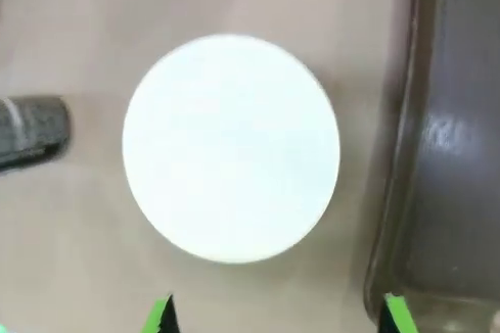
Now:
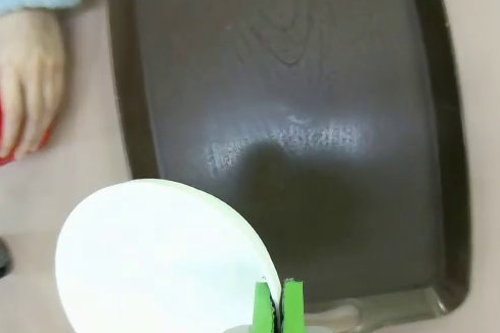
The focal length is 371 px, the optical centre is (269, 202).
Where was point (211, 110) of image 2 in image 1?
out of view
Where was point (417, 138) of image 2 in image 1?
out of view
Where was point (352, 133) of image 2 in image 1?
out of view
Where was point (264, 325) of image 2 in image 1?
on the gripper
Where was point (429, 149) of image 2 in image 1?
out of view
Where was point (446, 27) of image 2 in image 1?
out of view
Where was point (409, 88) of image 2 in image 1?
out of view
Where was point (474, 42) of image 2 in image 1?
out of view
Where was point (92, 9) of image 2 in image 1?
out of view
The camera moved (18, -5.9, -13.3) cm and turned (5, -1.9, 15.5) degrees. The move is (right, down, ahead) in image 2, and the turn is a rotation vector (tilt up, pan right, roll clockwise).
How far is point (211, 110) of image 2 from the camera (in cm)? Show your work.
Same point in image 1: out of view, so can't triangulate
Depth ≈ 31.2 cm
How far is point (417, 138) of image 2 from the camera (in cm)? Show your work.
Same point in image 1: out of view, so can't triangulate
Depth ≈ 29.4 cm
